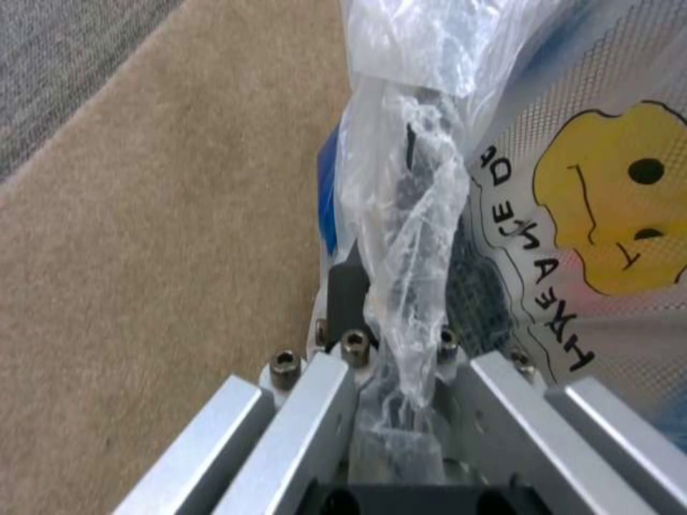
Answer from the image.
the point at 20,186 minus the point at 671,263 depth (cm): 13.3
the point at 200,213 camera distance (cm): 34.5
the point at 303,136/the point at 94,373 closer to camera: point at 94,373
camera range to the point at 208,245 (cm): 33.8
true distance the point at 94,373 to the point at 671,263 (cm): 39.7
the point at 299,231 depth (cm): 36.5
